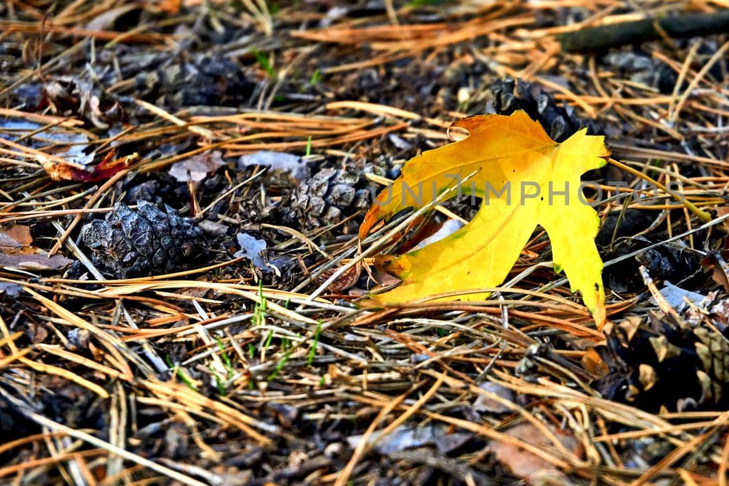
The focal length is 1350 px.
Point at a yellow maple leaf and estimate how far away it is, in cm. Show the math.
Location: (503, 215)
Edges: (361, 237), (607, 156)
Apparent size = √((607 − 361)² + (237 − 156)²) = 259 px
True size ≈ 8.2 cm
Distance from the camera = focal length × true size ÷ apparent size = 1350 × 8.2 ÷ 259 = 42.7 cm
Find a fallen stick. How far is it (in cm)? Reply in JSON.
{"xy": [694, 25], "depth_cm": 57.0}
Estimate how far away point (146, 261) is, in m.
0.445
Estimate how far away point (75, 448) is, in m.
0.382
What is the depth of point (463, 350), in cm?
41.2
